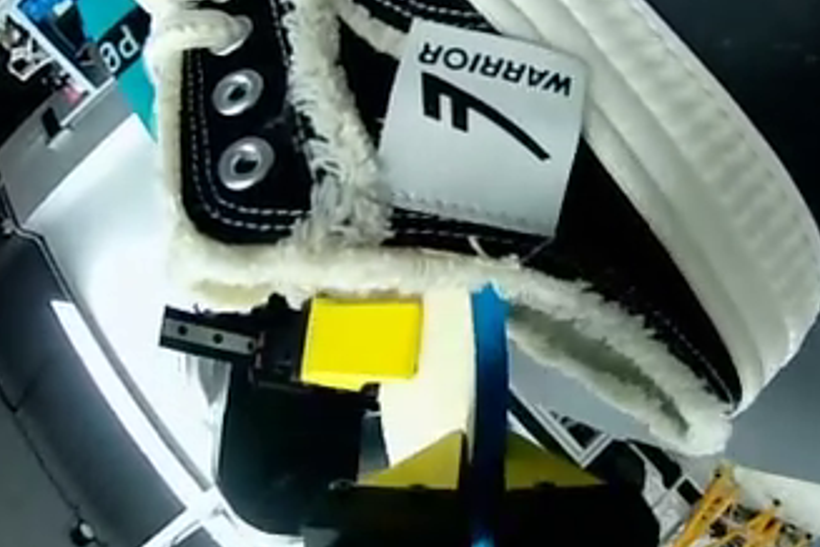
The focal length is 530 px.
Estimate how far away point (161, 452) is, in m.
2.665
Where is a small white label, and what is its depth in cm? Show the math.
Position in the image: (485, 106)
Endpoints: (390, 107), (576, 151)
Apparent span = sqrt((576 - 390)**2 + (151 - 107)**2) = 191 px
True span ~ 3.6 cm
Distance from the camera = focal length * true span / apparent span = 530 * 3.6 / 191 = 10.0 cm
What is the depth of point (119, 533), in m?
2.312
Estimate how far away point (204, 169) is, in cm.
9.6
